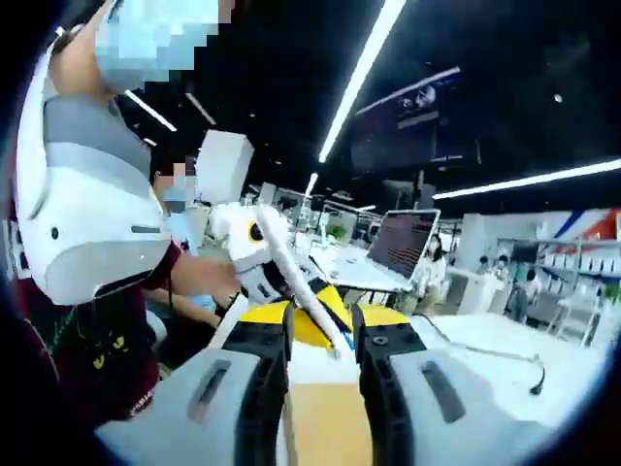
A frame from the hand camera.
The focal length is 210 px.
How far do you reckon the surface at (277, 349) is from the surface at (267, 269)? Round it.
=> 6 in
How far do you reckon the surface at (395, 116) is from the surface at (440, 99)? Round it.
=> 9 in
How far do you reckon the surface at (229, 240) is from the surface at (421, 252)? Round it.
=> 21 in
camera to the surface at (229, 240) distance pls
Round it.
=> 8 in
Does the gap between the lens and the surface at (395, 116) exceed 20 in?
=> yes
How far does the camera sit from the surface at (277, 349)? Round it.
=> 3 in
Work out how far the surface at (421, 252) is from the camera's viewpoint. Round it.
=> 21 in
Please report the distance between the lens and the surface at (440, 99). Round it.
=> 21 in
